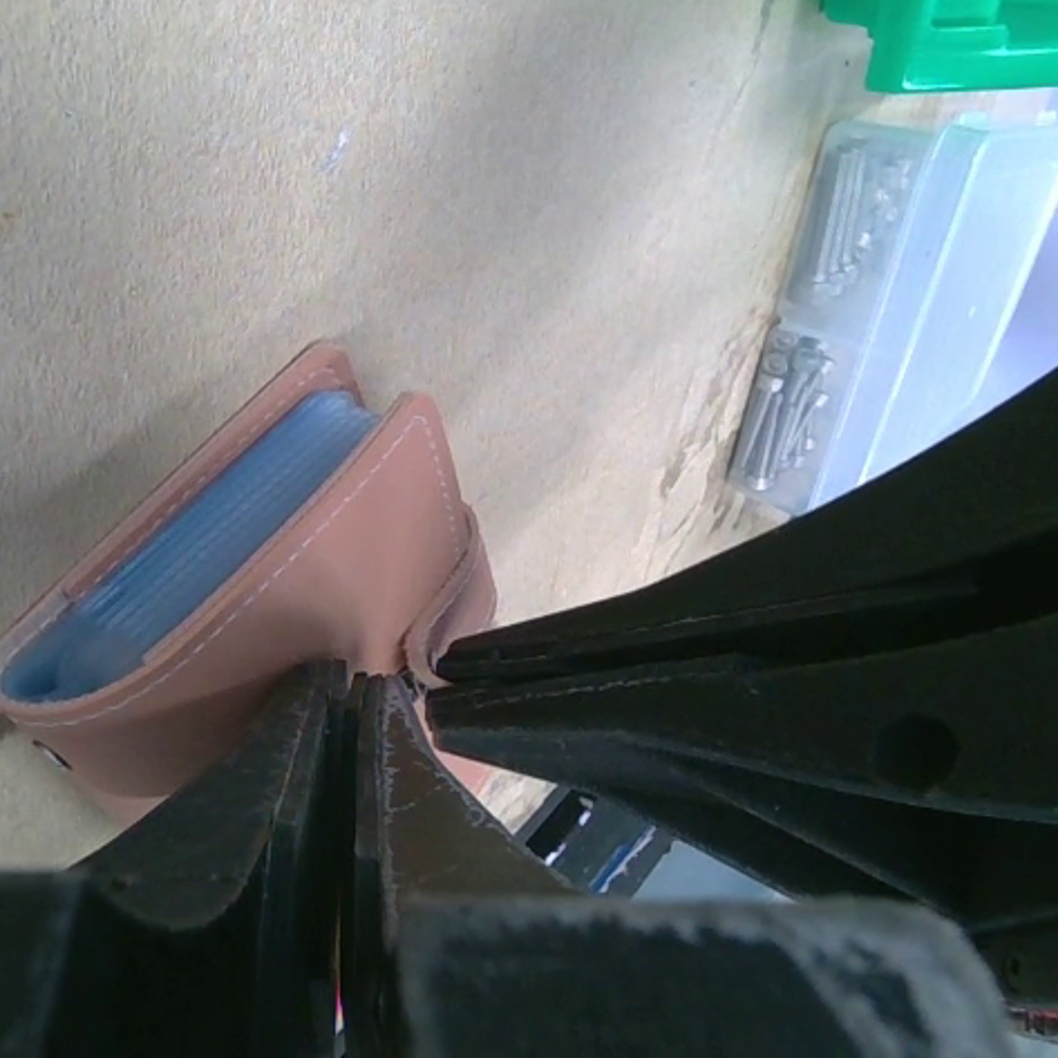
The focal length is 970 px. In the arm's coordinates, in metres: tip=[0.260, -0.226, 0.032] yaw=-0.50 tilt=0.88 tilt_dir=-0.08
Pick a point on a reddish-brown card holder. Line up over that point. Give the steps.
Reddish-brown card holder: at (309, 589)
Going straight down, the gripper lands at: (226, 610)
Error right in the picture ≈ -0.005 m (measured in the arm's xy plane; from this camera angle, the point appears right of the landing spot)
Error up in the picture ≈ 0.019 m
Picture right, in the arm's axes = (cos(yaw), sin(yaw)) = (cos(-0.50), sin(-0.50)) = (0.878, -0.479)
Picture up, in the arm's axes = (-sin(yaw), cos(yaw)) = (0.479, 0.878)
Move = error right × picture right + error up × picture up = -0.005 × (0.878, -0.479) + 0.019 × (0.479, 0.878) = (0.005, 0.019) m
Goal = tip + move = (0.260, -0.226) + (0.005, 0.019) = (0.265, -0.207) m
Length of the move = √(0.005² + 0.019²) = 0.01965 m
Lined up to begin with (within 0.02 m)? 0.01965 < 0.02, so yes
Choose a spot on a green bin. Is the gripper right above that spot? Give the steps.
Green bin: at (1003, 30)
Going straight down, the gripper lands at: (226, 610)
Error right in the picture ≈ 0.206 m
Error up in the picture ≈ 0.085 m
Picture right, in the arm's axes = (cos(yaw), sin(yaw)) = (cos(-0.50), sin(-0.50)) = (0.878, -0.479)
Picture up, in the arm's axes = (-sin(yaw), cos(yaw)) = (0.479, 0.878)
Move = error right × picture right + error up × picture up = 0.206 × (0.878, -0.479) + 0.085 × (0.479, 0.878) = (0.222, -0.024) m
Goal = tip + move = (0.260, -0.226) + (0.222, -0.024) = (0.482, -0.250) m
Length of the move = √(0.222² + (-0.024)²) = 0.223 m
Lined up (within 0.02 m)? 0.223 ≥ 0.02, so no
